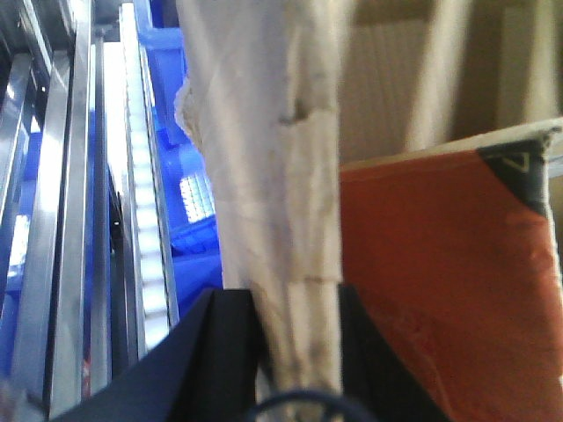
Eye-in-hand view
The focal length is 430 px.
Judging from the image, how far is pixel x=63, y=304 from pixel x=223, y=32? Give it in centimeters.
~35.5 cm
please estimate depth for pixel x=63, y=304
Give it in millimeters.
Roughly 391 mm.
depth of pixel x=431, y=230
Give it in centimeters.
It's roughly 15.5 cm from the lens.
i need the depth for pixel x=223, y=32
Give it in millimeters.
Roughly 117 mm.
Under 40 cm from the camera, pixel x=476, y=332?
yes
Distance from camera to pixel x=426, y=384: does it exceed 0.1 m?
yes
